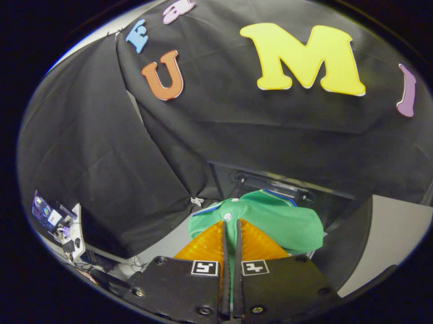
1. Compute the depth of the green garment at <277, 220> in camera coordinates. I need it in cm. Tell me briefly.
12.5 centimeters.
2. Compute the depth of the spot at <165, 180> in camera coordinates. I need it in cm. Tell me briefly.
110.6 centimeters.
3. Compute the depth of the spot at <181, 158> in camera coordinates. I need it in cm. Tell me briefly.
111.4 centimeters.
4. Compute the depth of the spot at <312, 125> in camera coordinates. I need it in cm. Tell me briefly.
43.7 centimeters.
